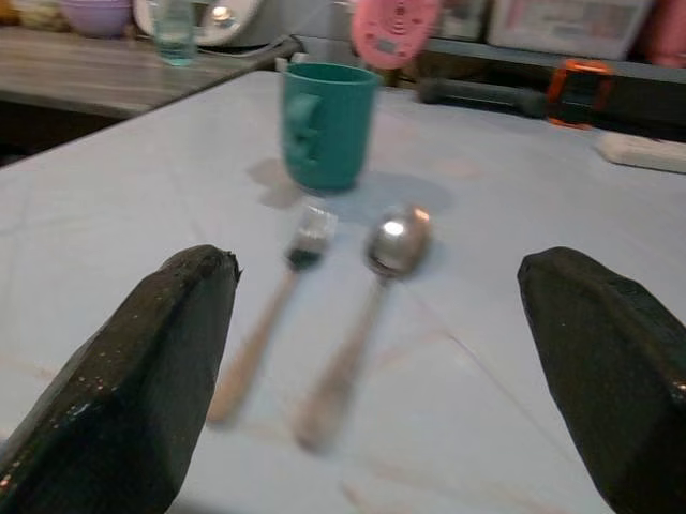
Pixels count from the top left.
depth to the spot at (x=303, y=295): 0.249 meters.
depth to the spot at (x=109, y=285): 0.241 meters.
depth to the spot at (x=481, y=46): 0.700 meters.
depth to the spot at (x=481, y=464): 0.169 meters.
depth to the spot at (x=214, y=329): 0.086 meters.
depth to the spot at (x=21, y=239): 0.272 meters.
